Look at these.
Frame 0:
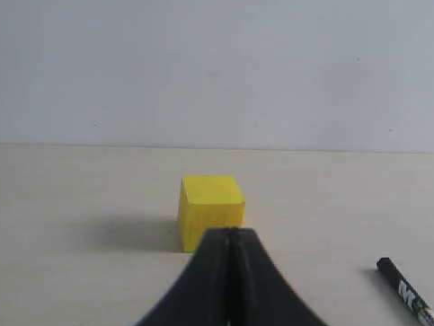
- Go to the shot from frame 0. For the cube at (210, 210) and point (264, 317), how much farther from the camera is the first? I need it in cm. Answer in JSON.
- {"estimate_cm": 36.9}
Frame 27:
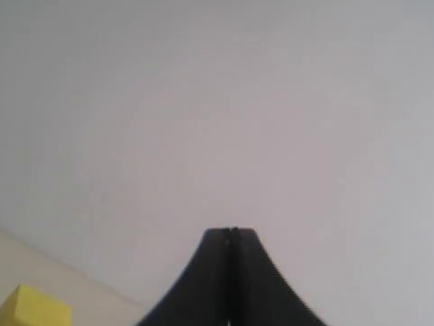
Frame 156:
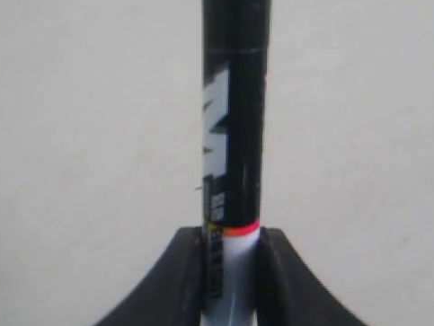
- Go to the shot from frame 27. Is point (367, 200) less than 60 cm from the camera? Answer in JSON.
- {"estimate": false}
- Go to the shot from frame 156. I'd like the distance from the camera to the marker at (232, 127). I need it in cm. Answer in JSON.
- {"estimate_cm": 8.9}
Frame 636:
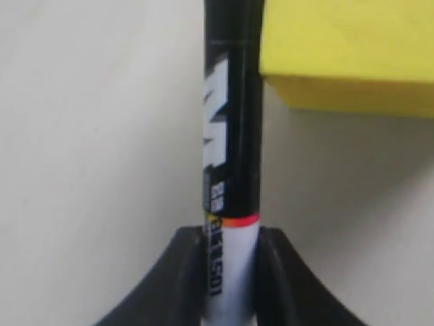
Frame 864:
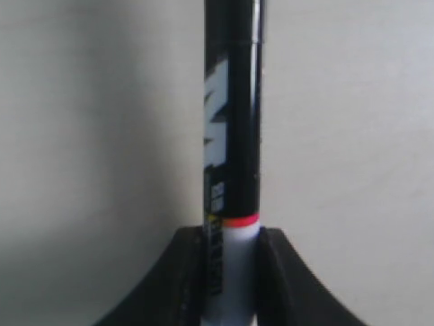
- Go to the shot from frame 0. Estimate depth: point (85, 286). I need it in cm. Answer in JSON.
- {"estimate_cm": 41.5}
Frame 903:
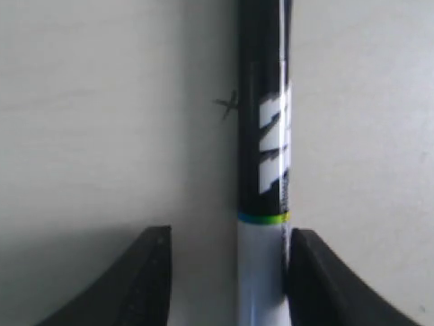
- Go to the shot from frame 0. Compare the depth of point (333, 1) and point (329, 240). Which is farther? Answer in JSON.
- {"estimate": "point (333, 1)"}
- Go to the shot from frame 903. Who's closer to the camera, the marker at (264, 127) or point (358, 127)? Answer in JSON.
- {"estimate": "marker at (264, 127)"}
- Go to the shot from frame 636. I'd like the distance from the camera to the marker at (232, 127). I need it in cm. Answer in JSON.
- {"estimate_cm": 9.1}
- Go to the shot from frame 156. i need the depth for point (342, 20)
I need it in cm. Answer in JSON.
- {"estimate_cm": 18.8}
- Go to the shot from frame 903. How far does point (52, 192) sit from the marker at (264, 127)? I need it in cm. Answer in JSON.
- {"estimate_cm": 5.4}
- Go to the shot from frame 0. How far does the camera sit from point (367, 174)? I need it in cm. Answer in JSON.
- {"estimate_cm": 66.6}
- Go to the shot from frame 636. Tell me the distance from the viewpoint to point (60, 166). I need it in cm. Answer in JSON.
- {"estimate_cm": 17.4}
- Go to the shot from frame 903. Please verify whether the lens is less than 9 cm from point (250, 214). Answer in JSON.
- {"estimate": false}
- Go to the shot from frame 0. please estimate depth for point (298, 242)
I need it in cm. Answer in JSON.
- {"estimate_cm": 49.5}
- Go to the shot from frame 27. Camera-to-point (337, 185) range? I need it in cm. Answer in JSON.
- {"estimate_cm": 69.8}
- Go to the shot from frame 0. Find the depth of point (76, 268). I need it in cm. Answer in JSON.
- {"estimate_cm": 43.6}
